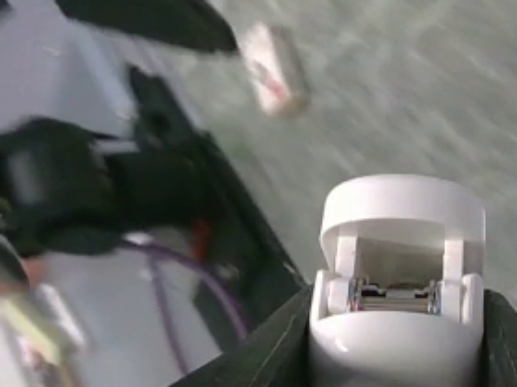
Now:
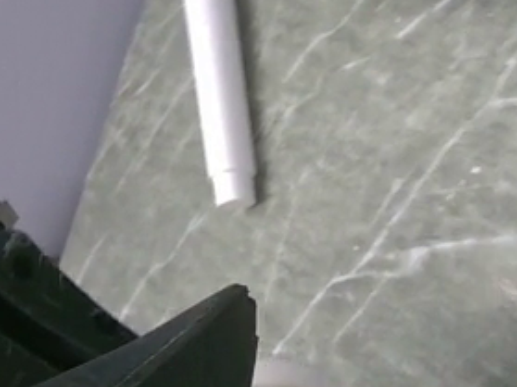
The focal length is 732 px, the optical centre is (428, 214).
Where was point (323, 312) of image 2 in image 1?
[402, 1]
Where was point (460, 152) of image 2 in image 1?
out of view
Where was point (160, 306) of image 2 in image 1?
out of view
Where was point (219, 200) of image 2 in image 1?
out of view
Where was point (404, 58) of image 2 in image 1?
out of view
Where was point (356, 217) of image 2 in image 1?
out of view
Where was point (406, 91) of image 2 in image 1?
out of view
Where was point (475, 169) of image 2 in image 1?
out of view
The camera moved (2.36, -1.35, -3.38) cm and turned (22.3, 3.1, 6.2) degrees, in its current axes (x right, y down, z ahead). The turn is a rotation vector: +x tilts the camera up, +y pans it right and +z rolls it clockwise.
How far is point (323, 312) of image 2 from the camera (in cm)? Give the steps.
Same point in image 1: (402, 1)
Lens distortion: small
Without the rotation = (402, 1) rotated by (-22.3, -3.1, -6.2) degrees = (356, 297)
Shift in x = 356 - 323 = 33 px
Pixels from centre = 356 - 428 = -72 px
Depth = (focal length × move right - pixels from centre × move ahead) / shift = (732 × 2.36 - (-72) × (-3.38)) / 33 = (1727.52 - 243.36) / 33 = 1484.16 / 33 = 45.0 cm
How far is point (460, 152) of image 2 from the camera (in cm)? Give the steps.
Same point in image 1: out of view, so can't triangulate
Estimated depth ≈ 39.1 cm
